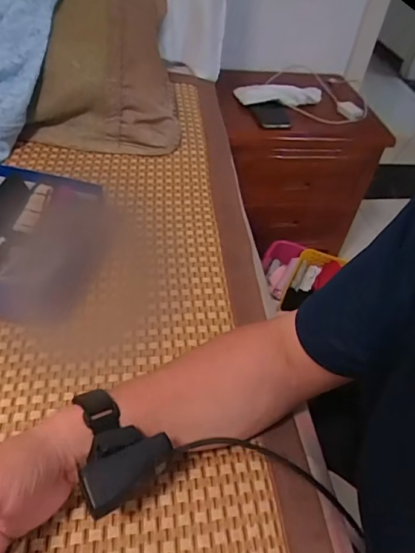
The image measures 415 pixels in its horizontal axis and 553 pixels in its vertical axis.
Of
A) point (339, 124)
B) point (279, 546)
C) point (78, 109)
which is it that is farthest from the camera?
point (339, 124)

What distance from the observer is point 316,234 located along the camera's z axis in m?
1.31

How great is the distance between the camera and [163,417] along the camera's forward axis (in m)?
0.38

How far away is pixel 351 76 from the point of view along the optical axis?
3.952ft

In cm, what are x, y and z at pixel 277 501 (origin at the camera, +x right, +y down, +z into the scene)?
(6.3, 20.4, 39.6)

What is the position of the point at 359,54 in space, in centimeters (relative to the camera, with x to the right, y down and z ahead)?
(43.5, -63.4, 125.0)

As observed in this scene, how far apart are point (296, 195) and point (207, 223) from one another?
608mm

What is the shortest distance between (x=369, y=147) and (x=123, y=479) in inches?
40.38

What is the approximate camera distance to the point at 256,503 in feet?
1.28

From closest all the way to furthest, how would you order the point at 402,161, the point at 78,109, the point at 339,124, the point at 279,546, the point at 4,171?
1. the point at 279,546
2. the point at 4,171
3. the point at 78,109
4. the point at 339,124
5. the point at 402,161

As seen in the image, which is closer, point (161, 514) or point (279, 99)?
point (161, 514)

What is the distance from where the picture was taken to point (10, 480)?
0.897 ft

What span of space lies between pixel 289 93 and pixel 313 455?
0.92 m

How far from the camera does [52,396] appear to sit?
434mm

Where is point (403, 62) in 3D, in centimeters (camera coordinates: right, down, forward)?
(102.8, -112.3, 230.1)

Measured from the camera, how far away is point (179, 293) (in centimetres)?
54.5

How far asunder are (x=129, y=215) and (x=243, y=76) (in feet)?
2.29

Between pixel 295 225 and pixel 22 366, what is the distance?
0.96 m

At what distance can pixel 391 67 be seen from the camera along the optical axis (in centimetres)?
227.5

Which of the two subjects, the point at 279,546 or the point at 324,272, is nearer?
the point at 279,546

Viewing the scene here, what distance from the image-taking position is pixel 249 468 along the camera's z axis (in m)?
0.41

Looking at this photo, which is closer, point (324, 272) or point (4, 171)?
point (4, 171)

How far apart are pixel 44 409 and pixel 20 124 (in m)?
0.47
